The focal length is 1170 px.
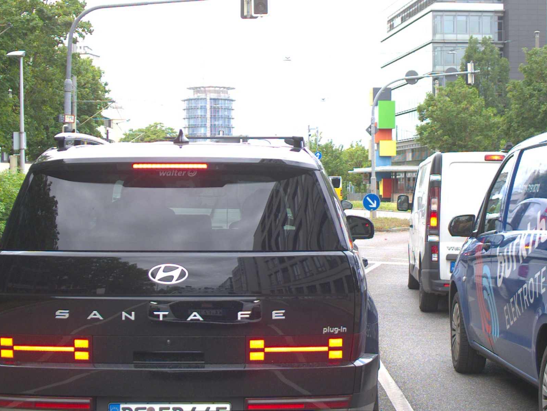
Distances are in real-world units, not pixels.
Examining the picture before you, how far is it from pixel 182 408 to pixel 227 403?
197 millimetres

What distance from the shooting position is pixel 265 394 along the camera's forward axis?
194 inches

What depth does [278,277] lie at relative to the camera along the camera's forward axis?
494 cm

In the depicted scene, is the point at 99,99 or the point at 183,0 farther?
the point at 99,99

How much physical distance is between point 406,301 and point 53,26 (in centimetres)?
3678

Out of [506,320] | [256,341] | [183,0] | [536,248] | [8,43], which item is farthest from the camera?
[8,43]

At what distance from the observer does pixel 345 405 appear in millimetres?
5022

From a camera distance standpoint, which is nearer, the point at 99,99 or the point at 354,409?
the point at 354,409

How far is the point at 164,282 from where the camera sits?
15.7ft

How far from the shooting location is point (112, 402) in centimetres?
485

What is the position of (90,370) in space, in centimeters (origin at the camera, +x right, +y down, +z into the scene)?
(-78, 69, 496)

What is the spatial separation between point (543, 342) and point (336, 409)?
2260mm

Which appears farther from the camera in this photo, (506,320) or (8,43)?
(8,43)

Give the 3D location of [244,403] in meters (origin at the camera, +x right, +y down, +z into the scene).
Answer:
(-0.12, 0.82, 4.91)

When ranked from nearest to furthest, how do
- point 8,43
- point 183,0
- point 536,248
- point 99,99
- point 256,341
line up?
1. point 256,341
2. point 536,248
3. point 183,0
4. point 8,43
5. point 99,99

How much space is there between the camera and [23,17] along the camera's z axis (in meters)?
46.5

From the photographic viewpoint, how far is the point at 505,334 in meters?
7.94

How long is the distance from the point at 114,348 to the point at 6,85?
4491cm

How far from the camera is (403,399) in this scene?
8.49 m

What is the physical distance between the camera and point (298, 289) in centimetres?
483

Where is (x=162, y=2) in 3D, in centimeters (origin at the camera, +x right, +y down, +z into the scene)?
(-270, -491, 2856)

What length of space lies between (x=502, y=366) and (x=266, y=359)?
4.08 metres

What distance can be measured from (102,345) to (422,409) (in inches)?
142
